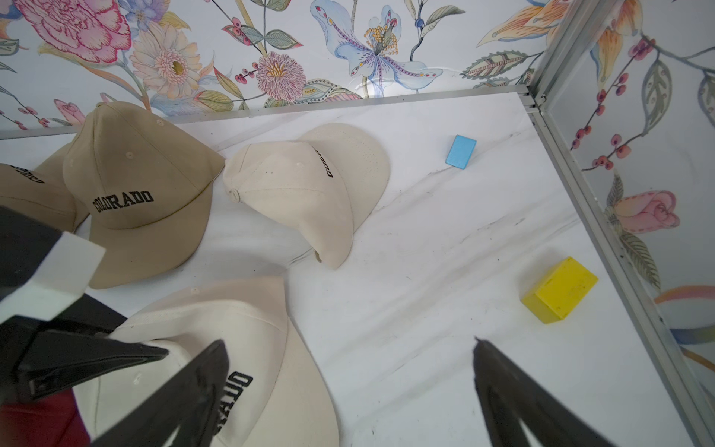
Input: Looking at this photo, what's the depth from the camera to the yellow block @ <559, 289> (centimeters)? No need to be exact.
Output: 25 centimeters
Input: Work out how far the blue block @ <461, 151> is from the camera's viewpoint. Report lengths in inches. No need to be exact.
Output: 14 inches
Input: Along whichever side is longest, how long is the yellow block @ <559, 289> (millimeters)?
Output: 66 millimeters
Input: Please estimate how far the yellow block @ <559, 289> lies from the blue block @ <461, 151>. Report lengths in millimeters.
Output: 194 millimeters
